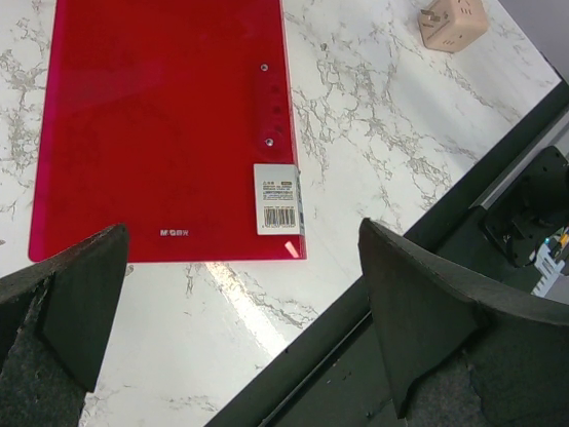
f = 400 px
Q1. Can you estimate how wide the barcode sticker actually is in inches? A rough figure will do.
A1. 2 inches.

Q2. Need to know the nearer one: the white marbled counter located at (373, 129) or the red folder.
A2. The red folder.

Q3. The barcode sticker — how long is it in inches? A rough figure will do.
A3. 3 inches.

Q4. Which lies at the greater depth: the barcode sticker or the pink cube plug?
A4. The pink cube plug.

Q5. dist the red folder located at (157, 109) to the white marbled counter in inches? A rough figure will do.
A5. 10 inches.

Q6. How much distance lies between the pink cube plug located at (451, 21) and the barcode sticker located at (277, 200), point to point in inches? A rough figure will do.
A6. 13 inches.

